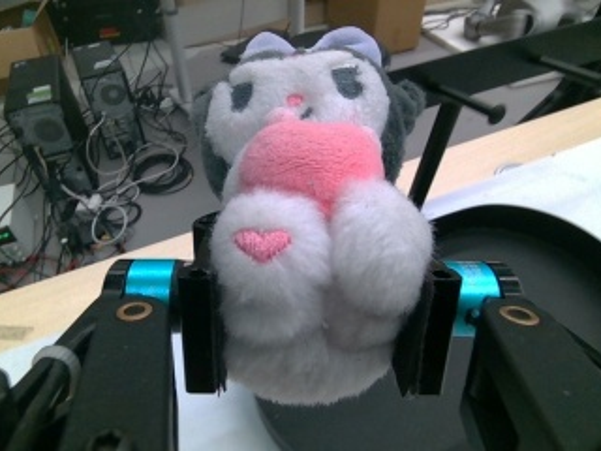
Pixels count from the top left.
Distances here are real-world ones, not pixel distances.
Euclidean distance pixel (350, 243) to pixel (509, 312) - 31 mm.
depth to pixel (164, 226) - 1328 mm.
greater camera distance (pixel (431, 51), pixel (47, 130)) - Pixel (431, 51).
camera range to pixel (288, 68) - 96 mm.
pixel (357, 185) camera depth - 81 mm.
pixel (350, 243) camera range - 74 mm.
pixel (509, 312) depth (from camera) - 75 mm.
